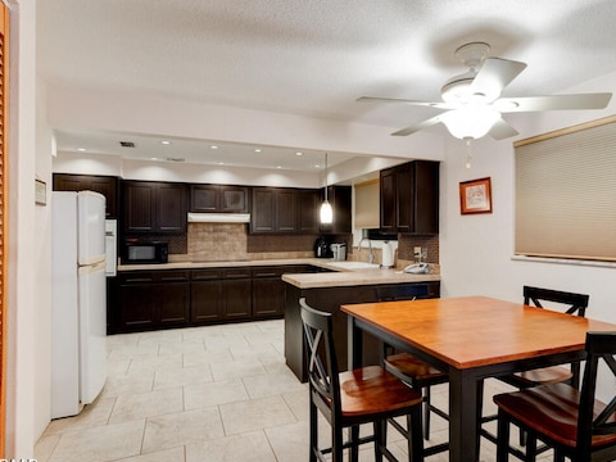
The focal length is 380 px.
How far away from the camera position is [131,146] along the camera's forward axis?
491 cm

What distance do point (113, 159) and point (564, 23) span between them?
532 cm

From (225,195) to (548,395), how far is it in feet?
17.2

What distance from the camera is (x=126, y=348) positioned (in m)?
4.76

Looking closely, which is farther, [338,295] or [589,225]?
[338,295]

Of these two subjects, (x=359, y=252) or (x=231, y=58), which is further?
(x=359, y=252)

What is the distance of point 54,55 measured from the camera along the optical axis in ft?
8.03

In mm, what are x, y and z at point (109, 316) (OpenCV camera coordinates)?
(-2559, 1104, 5329)

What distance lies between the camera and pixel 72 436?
110 inches

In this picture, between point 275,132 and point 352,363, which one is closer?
point 352,363

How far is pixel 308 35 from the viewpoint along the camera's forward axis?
2.08m

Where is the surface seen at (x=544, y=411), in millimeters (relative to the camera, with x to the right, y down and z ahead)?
(1029, 781, 1585)

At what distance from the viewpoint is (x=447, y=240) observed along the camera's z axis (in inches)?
156

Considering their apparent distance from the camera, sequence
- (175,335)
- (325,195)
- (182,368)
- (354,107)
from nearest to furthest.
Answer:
1. (354,107)
2. (182,368)
3. (175,335)
4. (325,195)

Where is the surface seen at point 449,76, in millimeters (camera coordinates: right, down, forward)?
(977, -1063, 2486)

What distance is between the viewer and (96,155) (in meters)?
5.35

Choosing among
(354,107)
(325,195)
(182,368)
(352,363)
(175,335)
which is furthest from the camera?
(325,195)

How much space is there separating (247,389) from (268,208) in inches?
135

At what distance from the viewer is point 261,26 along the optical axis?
6.58 ft

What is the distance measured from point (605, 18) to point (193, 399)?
3.78 metres

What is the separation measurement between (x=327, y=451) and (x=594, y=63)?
2.82m

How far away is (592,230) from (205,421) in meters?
3.09

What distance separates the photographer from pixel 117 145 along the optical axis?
4860 millimetres
